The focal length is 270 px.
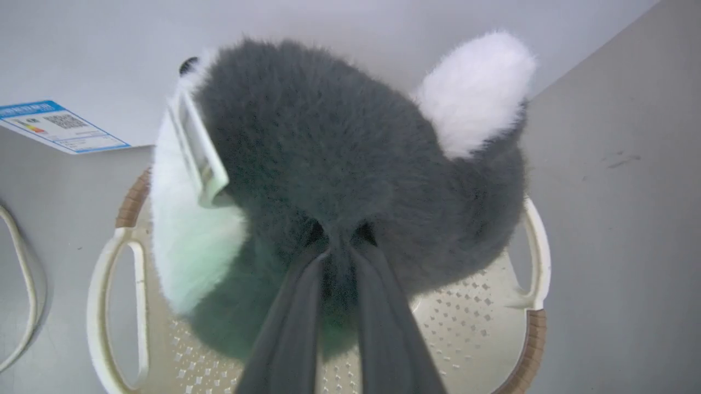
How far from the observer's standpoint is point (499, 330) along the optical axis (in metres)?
0.21

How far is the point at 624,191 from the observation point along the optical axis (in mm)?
397

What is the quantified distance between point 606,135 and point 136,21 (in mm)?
622

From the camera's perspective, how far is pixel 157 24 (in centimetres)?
17.3

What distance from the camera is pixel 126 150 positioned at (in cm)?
35.6

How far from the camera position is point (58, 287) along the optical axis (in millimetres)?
318

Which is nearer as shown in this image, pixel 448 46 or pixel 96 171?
pixel 448 46

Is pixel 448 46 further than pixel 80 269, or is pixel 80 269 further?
pixel 80 269

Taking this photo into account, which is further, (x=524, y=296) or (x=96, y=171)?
(x=96, y=171)

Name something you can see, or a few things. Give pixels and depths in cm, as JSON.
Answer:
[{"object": "blue-edged label", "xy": [59, 126], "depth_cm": 26.3}]

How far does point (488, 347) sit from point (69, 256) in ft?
1.58

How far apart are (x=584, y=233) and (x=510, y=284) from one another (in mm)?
273

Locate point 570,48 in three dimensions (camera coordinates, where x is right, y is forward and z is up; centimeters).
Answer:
(22.5, 25.3, 14.2)

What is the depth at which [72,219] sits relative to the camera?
1.100 feet

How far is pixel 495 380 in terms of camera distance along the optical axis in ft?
0.61

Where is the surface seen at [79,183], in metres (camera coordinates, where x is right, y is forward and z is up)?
(-0.353, 0.343, 0.011)

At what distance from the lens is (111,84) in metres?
0.22

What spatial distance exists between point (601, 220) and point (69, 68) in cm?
64.0
